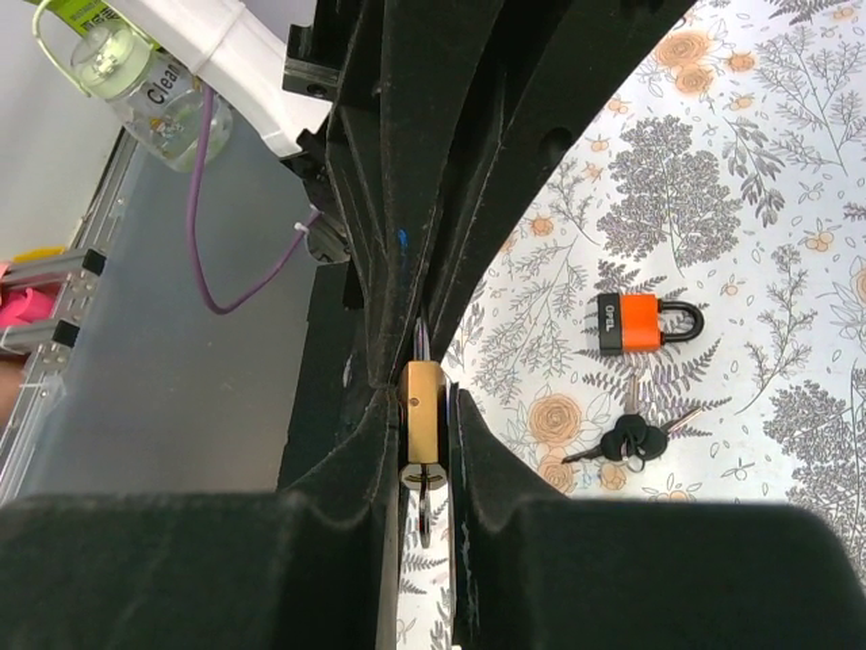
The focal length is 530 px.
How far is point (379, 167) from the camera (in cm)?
14.7
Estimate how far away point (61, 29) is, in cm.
66.5
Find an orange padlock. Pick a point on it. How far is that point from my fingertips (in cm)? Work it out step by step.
Where the fingertips would meet: pixel (428, 399), depth ≈ 14.9 cm
Orange padlock: pixel (629, 328), depth ≈ 38.0 cm
Ahead = object depth − fingertip depth = 38.0 − 14.9 = 23.1 cm
Right of the fingertips ≈ 14.2 cm
Down from the fingertips ≈ -2.1 cm
Distance = √(ahead² + right² + down²) = √(23.1² + 14.2² + (-2.1)²) = 27.2 cm
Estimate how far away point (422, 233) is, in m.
0.127
